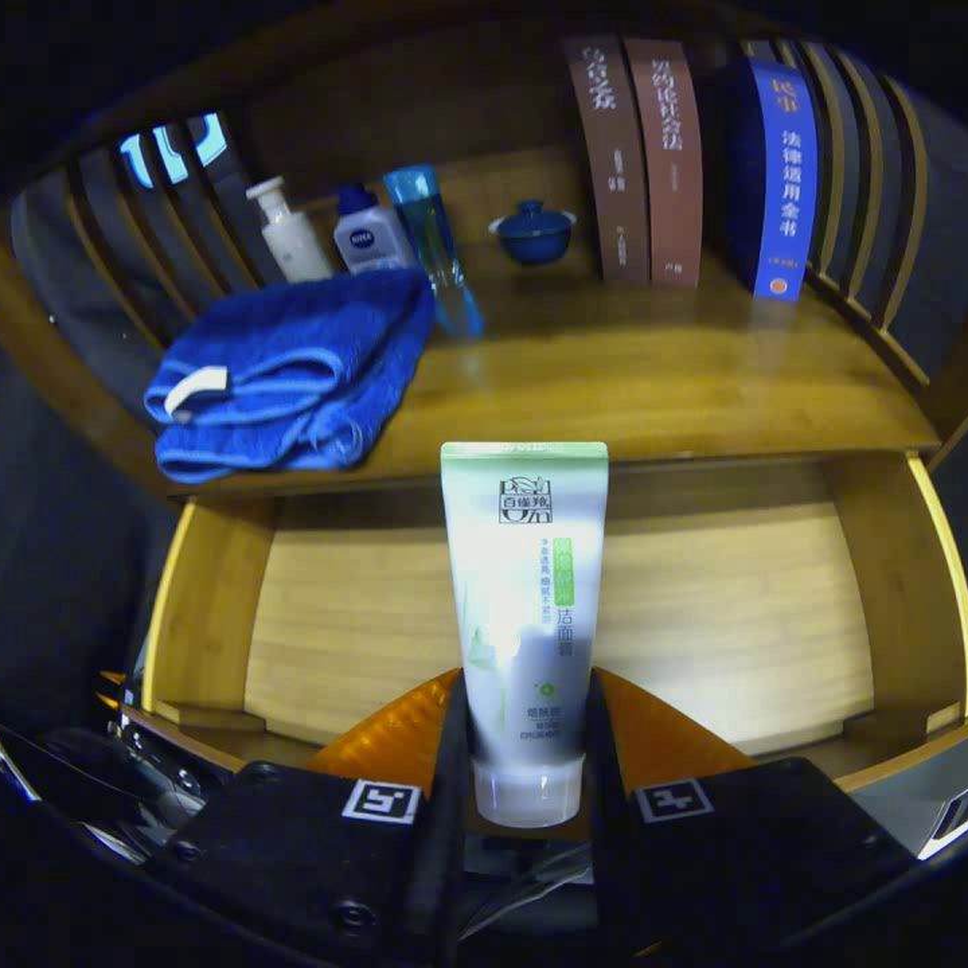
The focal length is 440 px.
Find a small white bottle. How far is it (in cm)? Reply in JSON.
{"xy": [291, 237], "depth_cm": 28.2}
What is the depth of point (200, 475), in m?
0.248
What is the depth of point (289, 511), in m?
0.372
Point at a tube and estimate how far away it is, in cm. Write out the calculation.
Pixel: (525, 488)
Edge pixels: (460, 635), (593, 635)
Apparent size = 593 - 460 = 133 px
Real size ≈ 3.6 cm
Depth = focal length · real size / apparent size = 440 · 3.6 / 133 = 11.9 cm
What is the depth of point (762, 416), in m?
0.217
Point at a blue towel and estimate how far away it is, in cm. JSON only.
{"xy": [309, 438], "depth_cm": 22.9}
